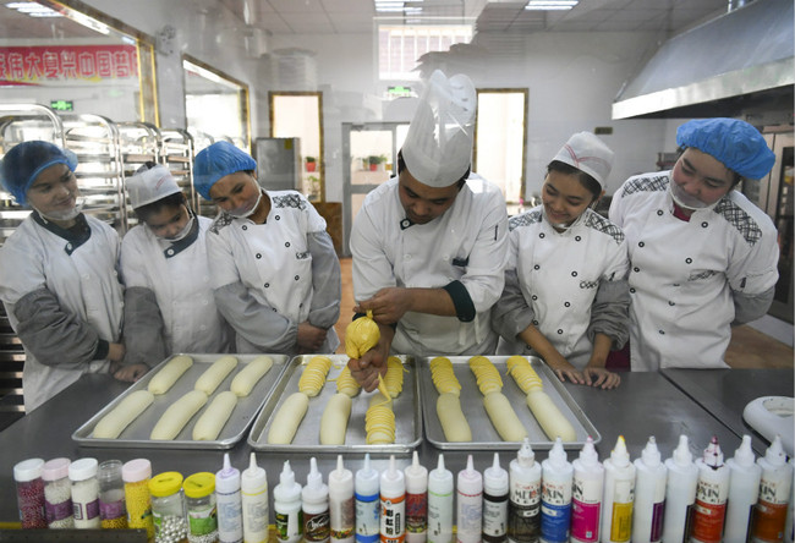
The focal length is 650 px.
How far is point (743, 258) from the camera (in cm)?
183.0
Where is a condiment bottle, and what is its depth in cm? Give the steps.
Location: (31, 493)
Opposite edges: (27, 460), (33, 528)
Apparent size = sqrt((33 - 27)**2 + (528 - 460)**2) = 68 px
True size ~ 12.4 cm
Depth = focal length * true size / apparent size = 650 * 12.4 / 68 = 118.5 cm
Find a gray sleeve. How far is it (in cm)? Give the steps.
Location: (324, 281)
Opposite edges: (322, 232), (327, 329)
Apparent size = sqrt((327 - 322)**2 + (329 - 232)**2) = 97 px
True size ~ 31.1 cm
Depth = focal length * true size / apparent size = 650 * 31.1 / 97 = 208.4 cm
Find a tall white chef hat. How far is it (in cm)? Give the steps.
Location: (442, 131)
Opposite edges: (431, 186), (453, 76)
Apparent size = sqrt((453 - 431)**2 + (186 - 76)**2) = 112 px
True size ~ 27.1 cm
Depth = focal length * true size / apparent size = 650 * 27.1 / 112 = 157.3 cm
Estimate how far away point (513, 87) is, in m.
2.627
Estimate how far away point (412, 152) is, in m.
1.552
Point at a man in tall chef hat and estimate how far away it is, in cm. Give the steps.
Location: (431, 240)
Opposite edges: (416, 355), (453, 76)
Apparent size = sqrt((453 - 416)**2 + (355 - 76)**2) = 281 px
True size ~ 76.4 cm
Depth = focal length * true size / apparent size = 650 * 76.4 / 281 = 176.7 cm
